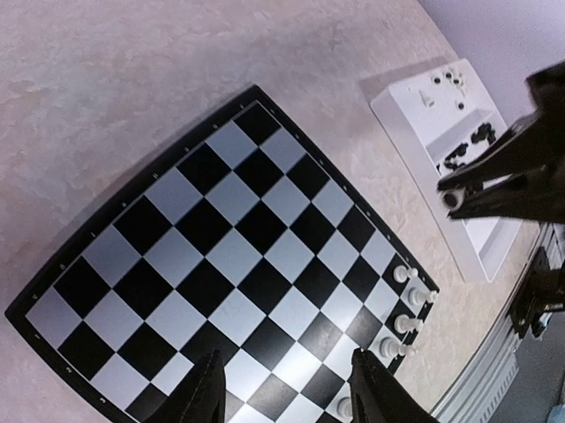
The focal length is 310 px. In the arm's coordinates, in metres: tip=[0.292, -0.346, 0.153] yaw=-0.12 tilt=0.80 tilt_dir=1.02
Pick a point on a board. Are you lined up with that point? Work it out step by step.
Board: pixel (240, 248)
Where the gripper would land if it went straight down: (215, 326)
Error right in the picture: about 0.019 m
Error up in the picture: about 0.058 m
Picture right, in the arm's axes = (cos(yaw), sin(yaw)) = (cos(-0.12), sin(-0.12)) = (0.993, -0.120)
Picture up, in the arm's axes = (-sin(yaw), cos(yaw)) = (0.120, 0.993)
Move = error right * picture right + error up * picture up = 0.019 * (0.993, -0.120) + 0.058 * (0.120, 0.993) = (0.026, 0.055) m
Target = tip + move = (0.292, -0.346) + (0.026, 0.055) = (0.318, -0.291) m
Distance to move = sqrt(0.026^2 + 0.055^2) = 0.061 m
Lined up (within 0.02 m)? 0.061 >= 0.02, so no
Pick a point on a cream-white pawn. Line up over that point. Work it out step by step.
Cream-white pawn: pixel (417, 297)
Where the gripper would land if it went straight down: (215, 326)
Error right in the picture: about 0.190 m
Error up in the picture: about 0.013 m
Picture right, in the arm's axes = (cos(yaw), sin(yaw)) = (cos(-0.12), sin(-0.12)) = (0.993, -0.120)
Picture up, in the arm's axes = (-sin(yaw), cos(yaw)) = (0.120, 0.993)
Move = error right * picture right + error up * picture up = 0.190 * (0.993, -0.120) + 0.013 * (0.120, 0.993) = (0.190, -0.010) m
Target = tip + move = (0.292, -0.346) + (0.190, -0.010) = (0.482, -0.356) m
Distance to move = sqrt(0.190^2 + (-0.010)^2) = 0.190 m
Lined up already (within 0.02 m)? 0.190 >= 0.02, so no
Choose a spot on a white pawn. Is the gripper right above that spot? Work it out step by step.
White pawn: pixel (391, 348)
Where the gripper would land if it went straight down: (215, 326)
Error right in the picture: about 0.154 m
Error up in the picture: about -0.031 m
Picture right, in the arm's axes = (cos(yaw), sin(yaw)) = (cos(-0.12), sin(-0.12)) = (0.993, -0.120)
Picture up, in the arm's axes = (-sin(yaw), cos(yaw)) = (0.120, 0.993)
Move = error right * picture right + error up * picture up = 0.154 * (0.993, -0.120) + (-0.031) * (0.120, 0.993) = (0.149, -0.049) m
Target = tip + move = (0.292, -0.346) + (0.149, -0.049) = (0.441, -0.395) m
Distance to move = sqrt(0.149^2 + (-0.049)^2) = 0.157 m
Lined up (within 0.02 m)? 0.157 >= 0.02, so no
